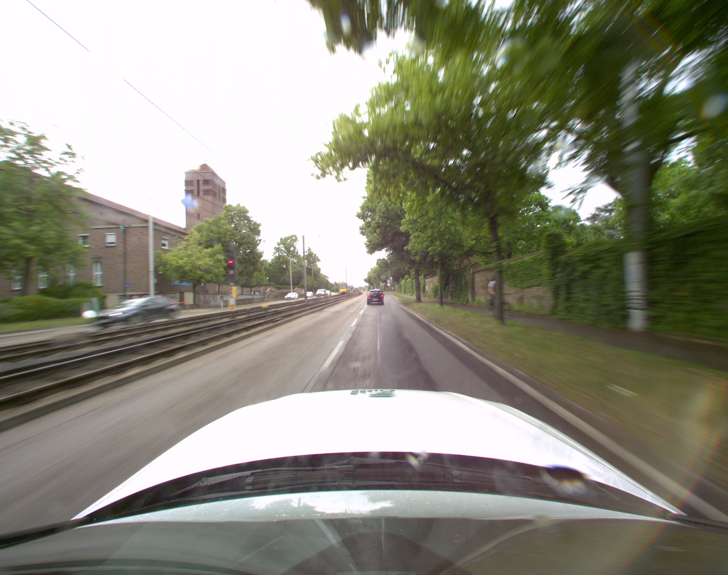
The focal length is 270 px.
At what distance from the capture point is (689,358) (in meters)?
4.33

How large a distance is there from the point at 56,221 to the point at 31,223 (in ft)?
4.07

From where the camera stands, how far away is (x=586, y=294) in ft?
28.9

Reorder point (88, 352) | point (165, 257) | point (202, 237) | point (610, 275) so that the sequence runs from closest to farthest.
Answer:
point (88, 352)
point (610, 275)
point (165, 257)
point (202, 237)

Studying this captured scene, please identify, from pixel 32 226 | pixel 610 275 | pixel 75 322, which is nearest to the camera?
pixel 610 275

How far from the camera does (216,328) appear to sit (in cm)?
1132

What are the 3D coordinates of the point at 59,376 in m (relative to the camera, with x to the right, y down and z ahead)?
(-6.12, 1.77, 5.40)

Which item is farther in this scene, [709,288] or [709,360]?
[709,288]

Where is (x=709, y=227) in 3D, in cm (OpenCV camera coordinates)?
(693, -118, 555)

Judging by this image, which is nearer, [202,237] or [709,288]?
[709,288]

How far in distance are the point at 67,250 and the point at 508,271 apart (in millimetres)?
30610

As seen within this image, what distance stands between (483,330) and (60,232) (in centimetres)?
3089

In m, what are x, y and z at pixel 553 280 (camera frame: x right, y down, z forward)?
(7.10, -0.21, 10.50)

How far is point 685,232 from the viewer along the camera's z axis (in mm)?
6161

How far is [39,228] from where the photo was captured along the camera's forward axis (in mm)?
19327

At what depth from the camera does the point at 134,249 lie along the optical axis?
30.9 metres

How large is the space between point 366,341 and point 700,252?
7.84 meters

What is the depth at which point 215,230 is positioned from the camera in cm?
4113

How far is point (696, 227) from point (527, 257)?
634 centimetres

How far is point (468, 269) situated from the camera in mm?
19716

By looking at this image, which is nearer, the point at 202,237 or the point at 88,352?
the point at 88,352

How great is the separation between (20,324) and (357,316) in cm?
1818

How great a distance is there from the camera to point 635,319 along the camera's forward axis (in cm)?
700
